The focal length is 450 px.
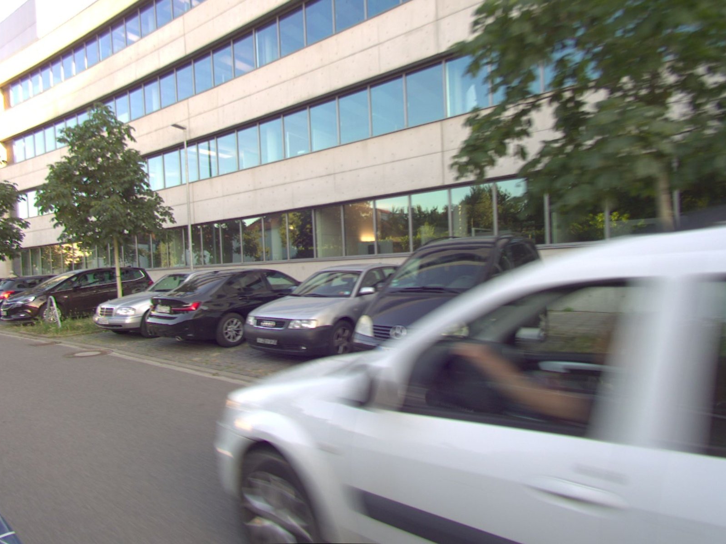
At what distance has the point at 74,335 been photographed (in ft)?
34.5

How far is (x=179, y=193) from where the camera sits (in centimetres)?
1899

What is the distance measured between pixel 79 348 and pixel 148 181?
16.1 ft

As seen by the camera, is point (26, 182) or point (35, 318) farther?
point (26, 182)

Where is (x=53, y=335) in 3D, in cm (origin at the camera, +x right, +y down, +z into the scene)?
(-774, 152, 1045)

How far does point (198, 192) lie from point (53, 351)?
10.8 metres

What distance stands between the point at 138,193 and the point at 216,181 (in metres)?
5.43

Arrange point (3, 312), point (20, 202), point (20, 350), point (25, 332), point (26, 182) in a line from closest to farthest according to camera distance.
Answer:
point (20, 350)
point (25, 332)
point (3, 312)
point (20, 202)
point (26, 182)

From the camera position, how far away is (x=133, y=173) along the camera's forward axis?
11.7 meters

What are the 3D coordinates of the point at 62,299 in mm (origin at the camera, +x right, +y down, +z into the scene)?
(-9319, 812, 12979)

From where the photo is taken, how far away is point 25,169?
25985 mm

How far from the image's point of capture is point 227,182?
17350 millimetres

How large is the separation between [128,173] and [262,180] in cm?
520

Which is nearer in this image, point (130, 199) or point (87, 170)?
point (87, 170)

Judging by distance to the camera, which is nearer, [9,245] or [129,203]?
[129,203]

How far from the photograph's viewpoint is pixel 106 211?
1079cm

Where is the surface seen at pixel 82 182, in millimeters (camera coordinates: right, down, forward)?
(-8084, -2478, 12115)

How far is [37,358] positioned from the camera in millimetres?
7900

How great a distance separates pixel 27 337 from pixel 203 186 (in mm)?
9184

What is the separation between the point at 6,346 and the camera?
948 cm

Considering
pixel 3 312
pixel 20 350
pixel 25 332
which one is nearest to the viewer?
pixel 20 350

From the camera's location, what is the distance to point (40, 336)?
1059cm

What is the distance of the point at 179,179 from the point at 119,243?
8.63 metres
